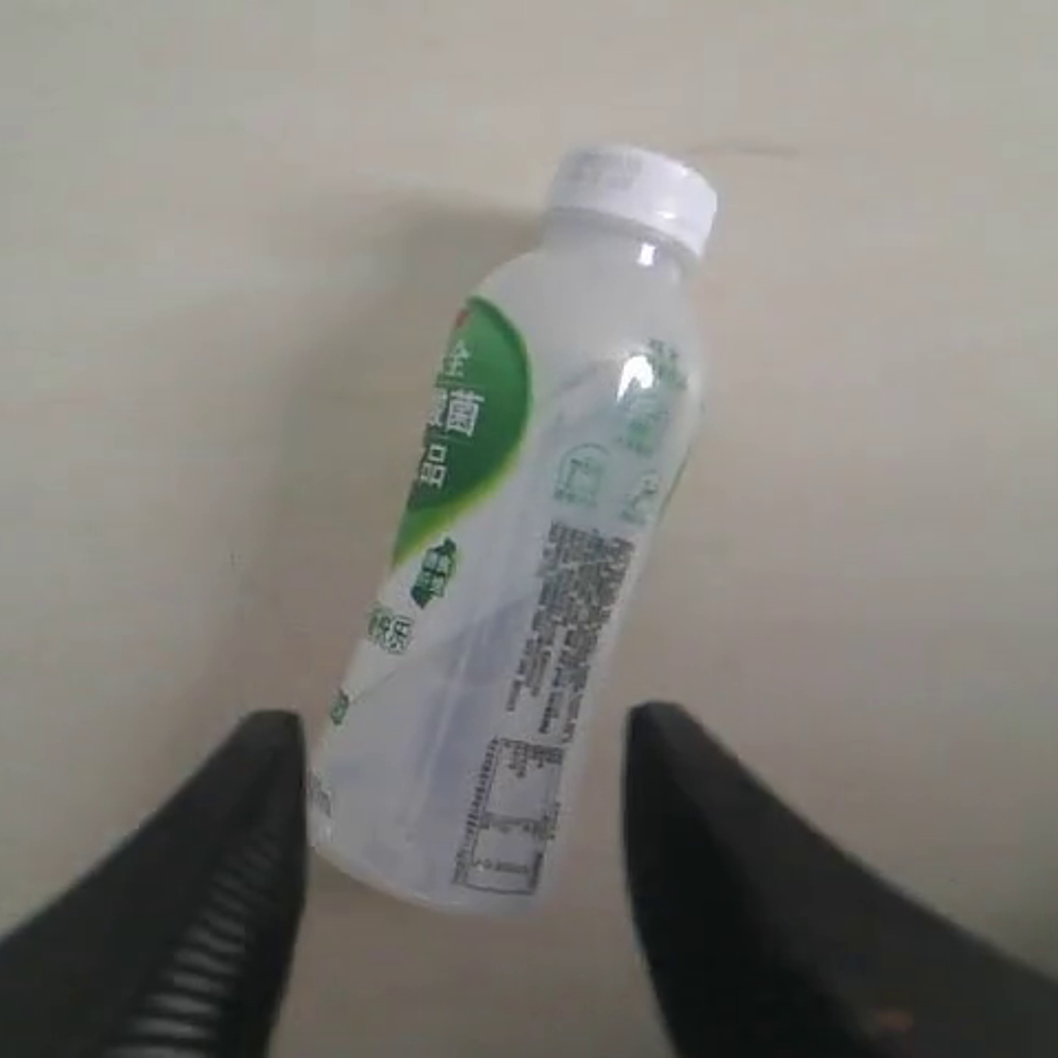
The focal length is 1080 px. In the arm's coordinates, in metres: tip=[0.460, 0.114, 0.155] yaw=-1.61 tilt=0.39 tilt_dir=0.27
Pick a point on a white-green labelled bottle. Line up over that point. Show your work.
White-green labelled bottle: pixel (523, 549)
Spot straight below the gripper: (517, 649)
Gap right in the image ≈ 0.001 m
Gap up in the image ≈ 0.022 m
Image right, in the arm's axes = (cos(yaw), sin(yaw)) = (cos(-1.61), sin(-1.61)) = (-0.039, -0.999)
Image up, in the arm's axes = (-sin(yaw), cos(yaw)) = (0.999, -0.039)
Move = gap right · image right + gap up · image up = 0.001 · (-0.039, -0.999) + 0.022 · (0.999, -0.039) = (0.022, -0.002) m
New position = tip + move = (0.460, 0.114) + (0.022, -0.002) = (0.482, 0.112) m
Length of the move = √(0.022² + (-0.002)²) = 0.022 m
Lined up already (within 0.02 m)? 0.022 ≥ 0.02, so no
